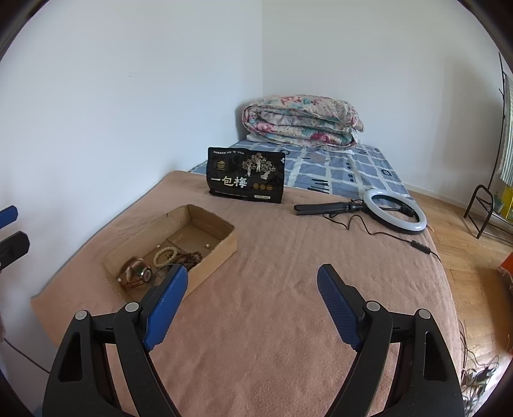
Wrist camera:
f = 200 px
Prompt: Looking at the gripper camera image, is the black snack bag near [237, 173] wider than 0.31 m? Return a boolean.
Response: false

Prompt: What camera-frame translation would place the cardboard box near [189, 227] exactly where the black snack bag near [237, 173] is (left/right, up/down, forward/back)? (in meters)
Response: 0.114 m right, then 0.154 m up, then 0.091 m forward

